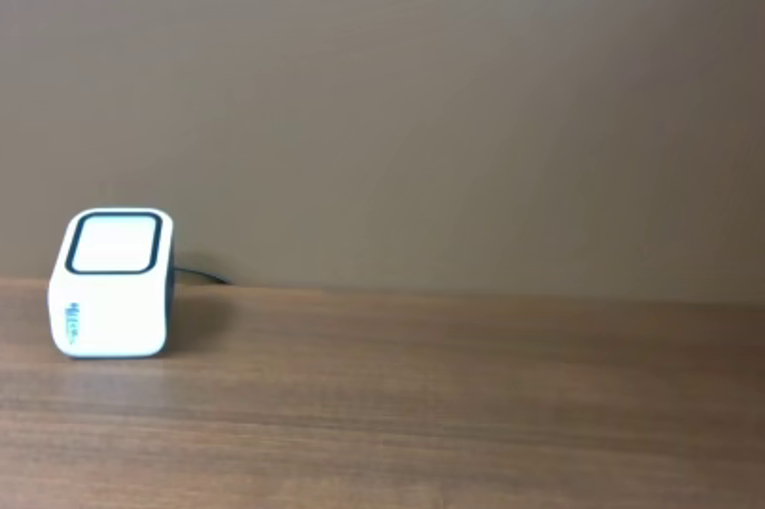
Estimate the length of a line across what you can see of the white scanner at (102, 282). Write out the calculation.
Actual size ≈ 9.4 cm
Edge pixels: (50, 282), (173, 282)
Apparent size = 173 − 50 = 123 px
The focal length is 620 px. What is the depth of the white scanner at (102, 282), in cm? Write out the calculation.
Distance from the camera = focal length × actual size ÷ apparent size = 620 × 9.4 ÷ 123 = 47.4 cm
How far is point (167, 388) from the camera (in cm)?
46.0
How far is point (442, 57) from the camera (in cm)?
52.9
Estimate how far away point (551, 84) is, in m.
0.537
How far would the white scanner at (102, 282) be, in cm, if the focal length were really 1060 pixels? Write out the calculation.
Distance from the camera = focal length × actual size ÷ apparent size = 1060 × 9.4 ÷ 123 = 81.0 cm
